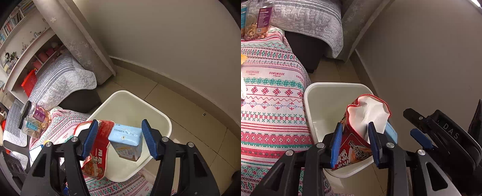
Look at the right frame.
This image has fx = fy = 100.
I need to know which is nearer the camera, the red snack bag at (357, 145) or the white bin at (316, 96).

red snack bag

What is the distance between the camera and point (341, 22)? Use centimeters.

35.1

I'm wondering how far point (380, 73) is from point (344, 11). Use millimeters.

446

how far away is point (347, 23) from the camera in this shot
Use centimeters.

46.7

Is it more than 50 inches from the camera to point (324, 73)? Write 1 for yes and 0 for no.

0

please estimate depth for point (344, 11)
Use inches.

16.9

